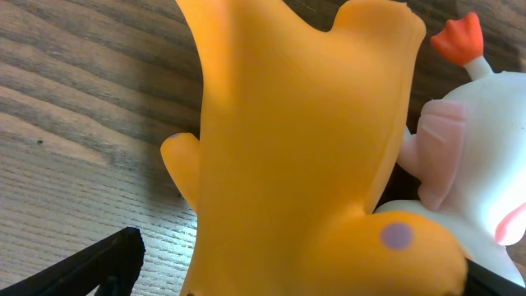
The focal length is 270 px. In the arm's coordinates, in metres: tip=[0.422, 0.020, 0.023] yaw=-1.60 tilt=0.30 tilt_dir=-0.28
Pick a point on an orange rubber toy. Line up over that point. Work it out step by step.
Orange rubber toy: at (280, 177)
Where the gripper would land: (262, 243)
Gap right in the picture: about 0.004 m
Gap up in the picture: about 0.030 m
Picture right, in the arm's axes = (cos(yaw), sin(yaw)) = (cos(-1.60), sin(-1.60)) = (-0.029, -1.000)
Picture up, in the arm's axes = (-sin(yaw), cos(yaw)) = (1.000, -0.029)
Move = gap right * picture right + gap up * picture up = 0.004 * (-0.029, -1.000) + 0.030 * (1.000, -0.029) = (0.030, -0.005) m
Target = tip + move = (0.422, 0.020) + (0.030, -0.005) = (0.452, 0.015) m
Distance to move = sqrt(0.030^2 + (-0.005)^2) = 0.030 m
Lined up to begin with (within 0.02 m)? 0.030 >= 0.02, so no
